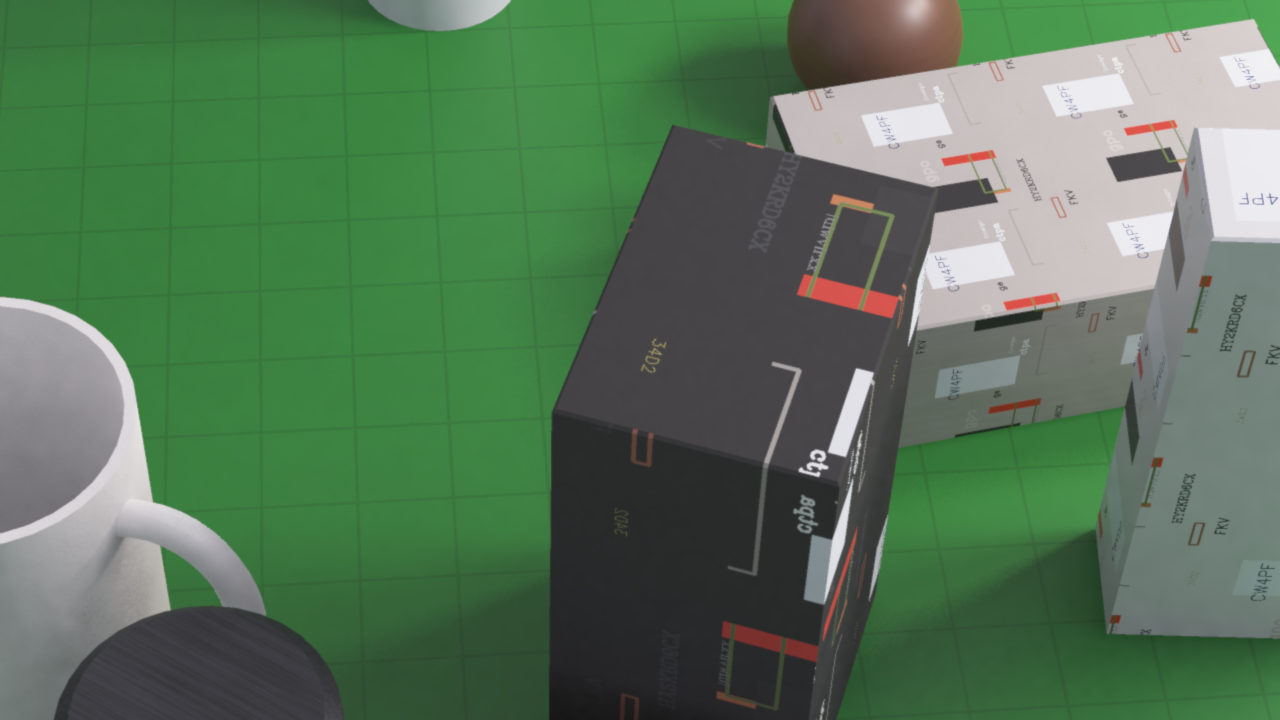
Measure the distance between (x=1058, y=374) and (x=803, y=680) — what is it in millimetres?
191

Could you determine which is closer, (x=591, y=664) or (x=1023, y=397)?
(x=591, y=664)

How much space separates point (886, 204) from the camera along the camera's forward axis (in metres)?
0.709

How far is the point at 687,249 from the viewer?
698mm

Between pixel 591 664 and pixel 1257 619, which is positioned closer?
pixel 591 664

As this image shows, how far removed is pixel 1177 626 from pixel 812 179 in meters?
0.203

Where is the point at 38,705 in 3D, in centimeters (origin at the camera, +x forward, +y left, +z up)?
(77.2, 15.7, -9.0)

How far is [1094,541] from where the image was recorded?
2.822ft

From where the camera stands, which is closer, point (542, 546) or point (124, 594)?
point (124, 594)

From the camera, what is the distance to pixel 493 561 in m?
0.849

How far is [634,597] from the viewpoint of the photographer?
0.711 m

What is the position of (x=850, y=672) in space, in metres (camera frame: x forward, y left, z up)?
(0.825, -0.059, -0.087)

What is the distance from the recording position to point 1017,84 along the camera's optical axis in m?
0.900

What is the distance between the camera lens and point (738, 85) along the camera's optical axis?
975mm

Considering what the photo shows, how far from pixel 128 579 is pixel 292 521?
0.098m

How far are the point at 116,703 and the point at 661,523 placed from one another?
0.131m

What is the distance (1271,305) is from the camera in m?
0.728
